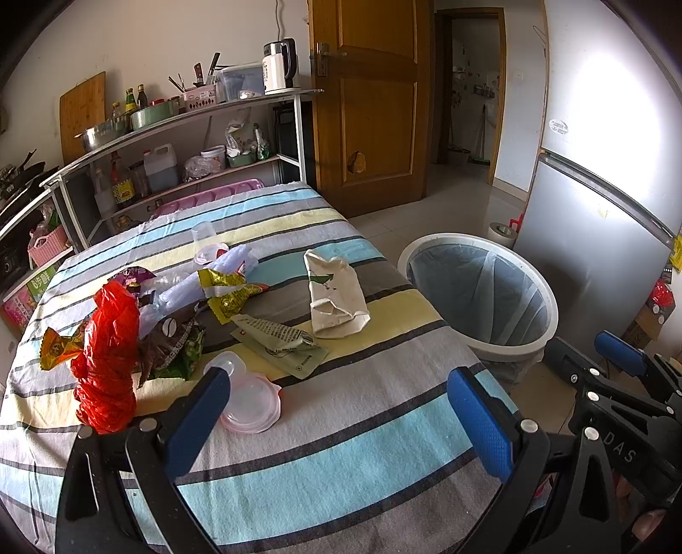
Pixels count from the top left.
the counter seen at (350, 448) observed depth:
137 mm.
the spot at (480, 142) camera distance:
2800 mm.
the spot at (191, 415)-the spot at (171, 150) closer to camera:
The spot at (191, 415).
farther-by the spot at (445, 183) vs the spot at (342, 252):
1717 mm.
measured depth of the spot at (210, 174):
1061 mm.
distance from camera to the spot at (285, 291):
244 mm.
